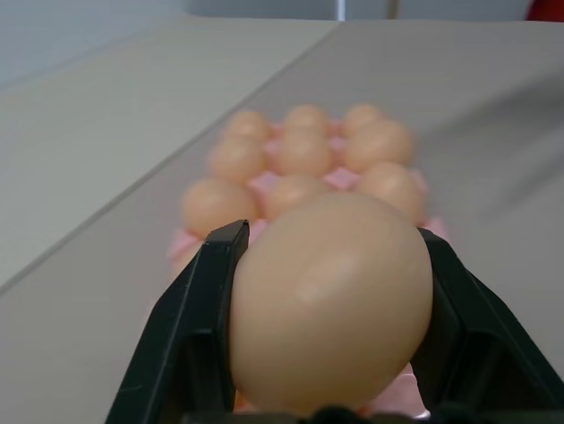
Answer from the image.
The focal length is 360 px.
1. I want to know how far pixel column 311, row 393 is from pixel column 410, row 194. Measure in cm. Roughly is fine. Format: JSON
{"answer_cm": 14}
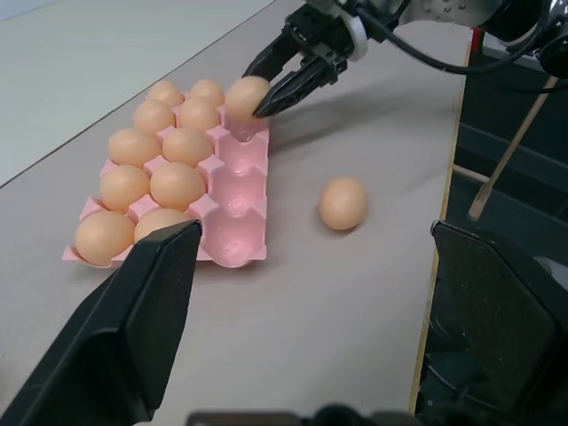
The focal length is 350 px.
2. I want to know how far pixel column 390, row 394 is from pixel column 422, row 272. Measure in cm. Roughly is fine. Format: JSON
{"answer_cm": 9}
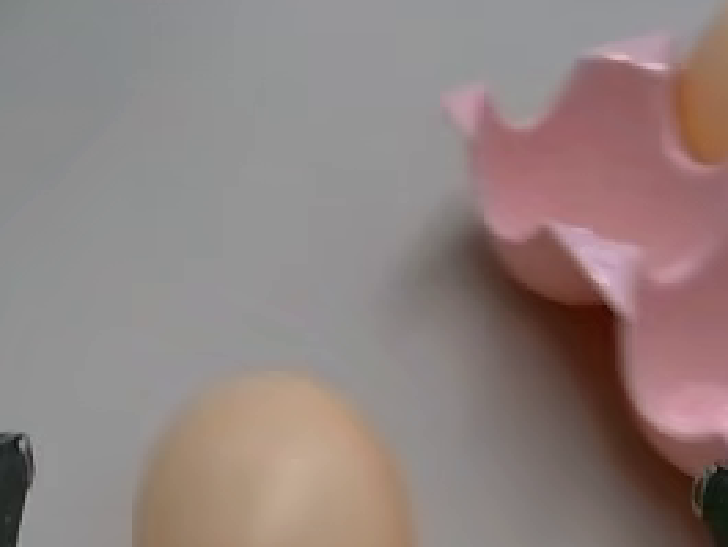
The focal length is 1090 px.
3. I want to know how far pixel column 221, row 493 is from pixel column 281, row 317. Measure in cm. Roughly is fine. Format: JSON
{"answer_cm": 6}
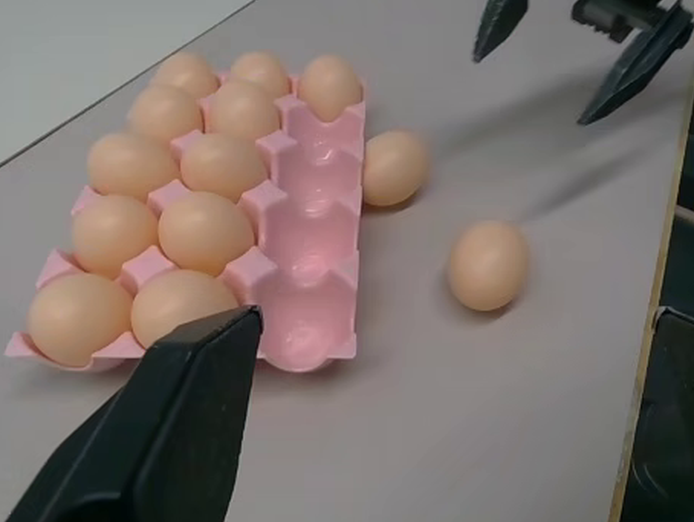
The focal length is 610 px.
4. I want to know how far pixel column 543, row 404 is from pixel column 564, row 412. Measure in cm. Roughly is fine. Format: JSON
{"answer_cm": 1}
